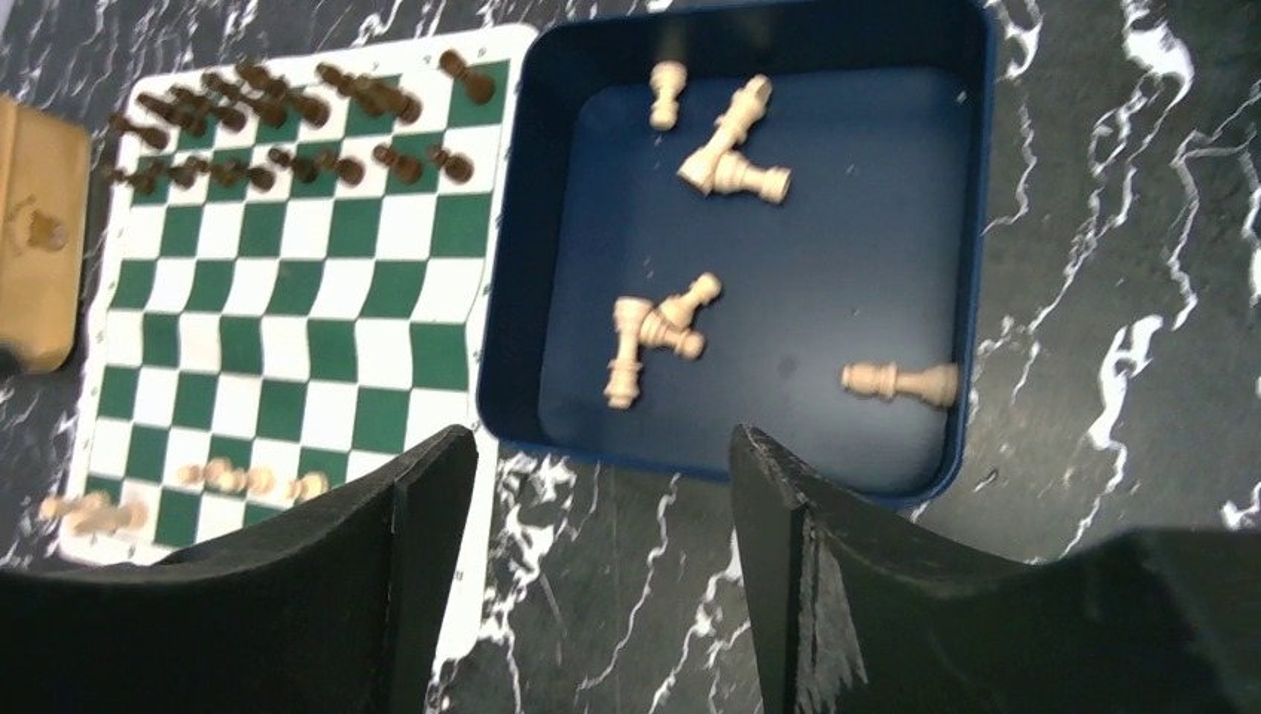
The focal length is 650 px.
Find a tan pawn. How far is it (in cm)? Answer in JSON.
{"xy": [632, 308], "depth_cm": 29.1}
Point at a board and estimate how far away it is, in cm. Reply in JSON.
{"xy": [286, 311], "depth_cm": 38.3}
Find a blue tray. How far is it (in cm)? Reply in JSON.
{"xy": [846, 267], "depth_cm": 27.7}
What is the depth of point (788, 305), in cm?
28.3
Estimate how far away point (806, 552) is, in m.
0.09
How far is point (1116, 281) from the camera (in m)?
0.24
